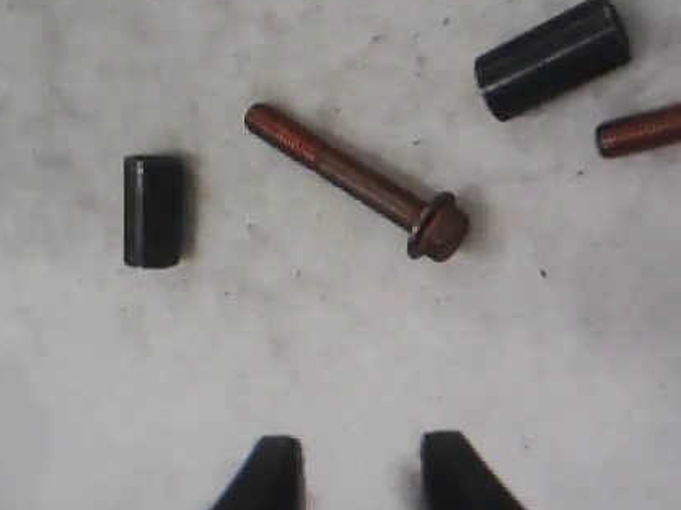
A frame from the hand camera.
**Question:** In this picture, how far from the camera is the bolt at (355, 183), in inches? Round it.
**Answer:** about 9 inches

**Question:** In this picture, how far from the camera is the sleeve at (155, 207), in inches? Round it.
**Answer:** about 10 inches

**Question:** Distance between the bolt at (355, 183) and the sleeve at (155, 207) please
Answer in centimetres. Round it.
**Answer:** about 7 centimetres

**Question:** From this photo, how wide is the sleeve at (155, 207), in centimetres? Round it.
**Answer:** about 2 centimetres

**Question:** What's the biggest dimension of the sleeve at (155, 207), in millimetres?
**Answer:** about 36 millimetres

